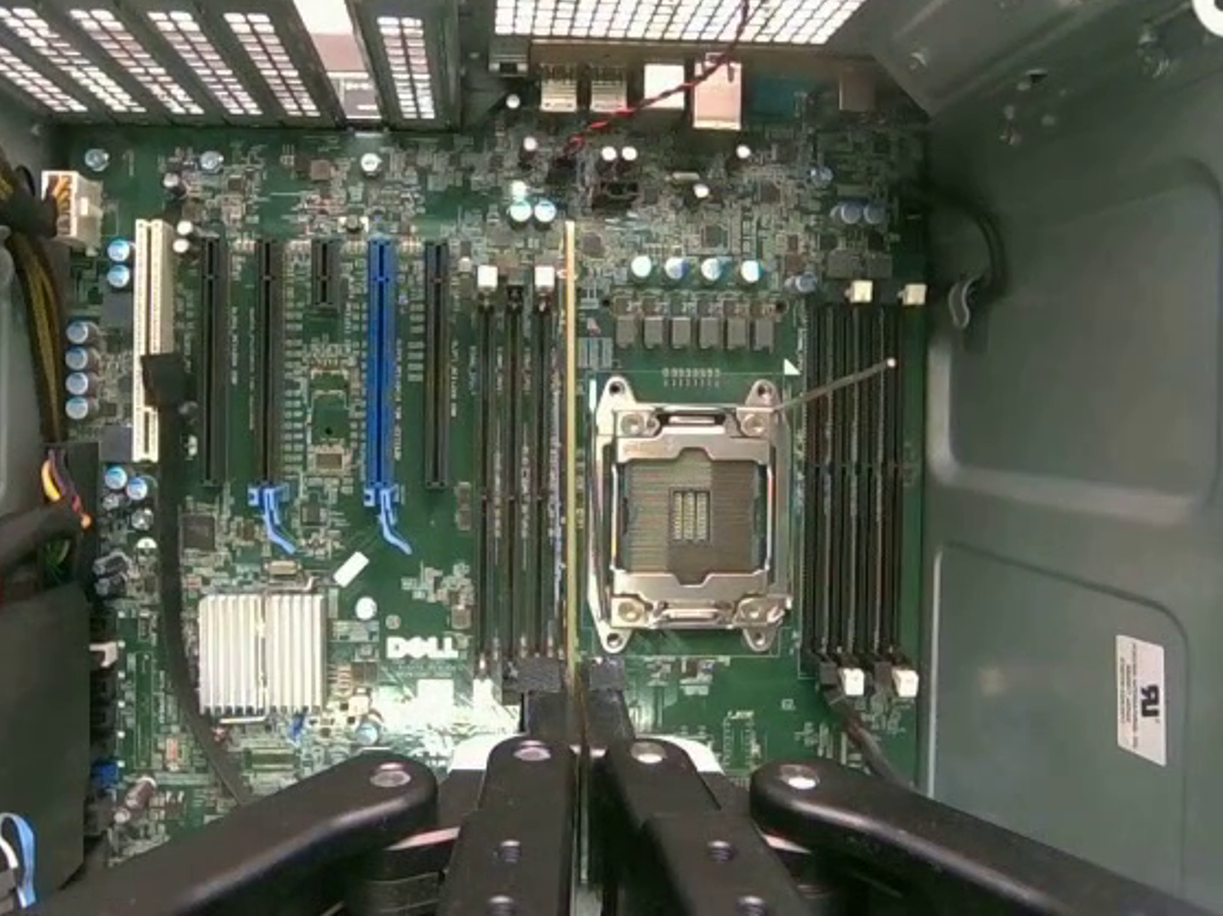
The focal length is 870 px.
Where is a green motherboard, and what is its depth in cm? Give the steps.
Position in the image: (406, 318)
Edge pixels: (106, 493), (919, 460)
Size in the image = sqrt((919 - 106)^2 + (493 - 460)^2) = 814 px
Actual size ≈ 30.6 cm
Depth = focal length * actual size / size in the image = 870 * 30.6 / 814 = 32.7 cm
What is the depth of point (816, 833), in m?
0.09
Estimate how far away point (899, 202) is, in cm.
33.1
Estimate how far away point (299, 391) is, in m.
0.32
